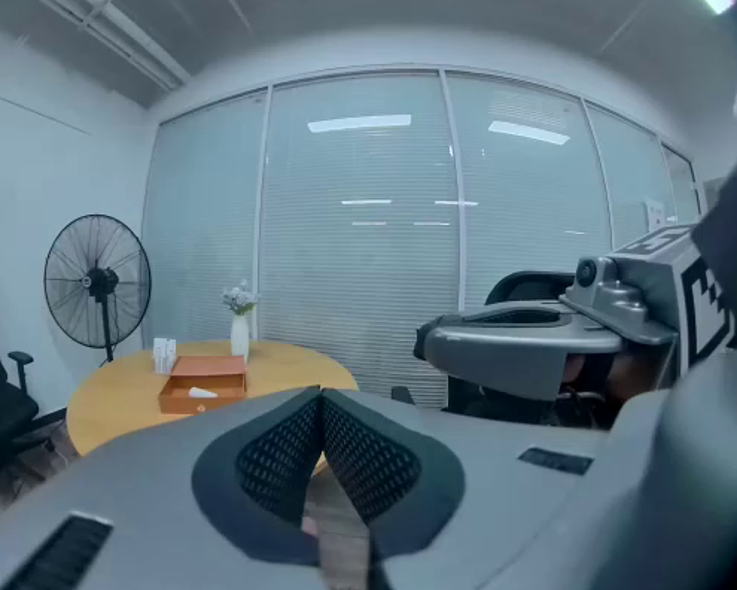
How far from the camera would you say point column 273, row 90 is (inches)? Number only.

41.1

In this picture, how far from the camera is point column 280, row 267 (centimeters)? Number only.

114.4

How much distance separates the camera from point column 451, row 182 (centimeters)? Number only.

108.3

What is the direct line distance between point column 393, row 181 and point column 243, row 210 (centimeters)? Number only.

87.5

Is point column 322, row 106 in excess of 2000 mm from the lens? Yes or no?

No

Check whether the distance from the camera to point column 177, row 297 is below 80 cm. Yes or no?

No

